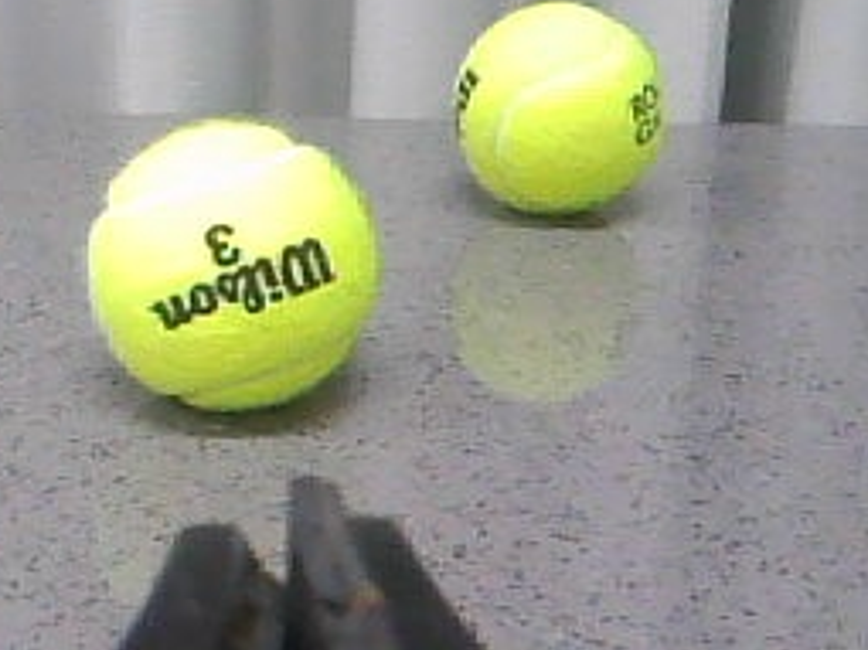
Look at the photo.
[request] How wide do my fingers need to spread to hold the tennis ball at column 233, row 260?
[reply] Just about 6.4 centimeters.
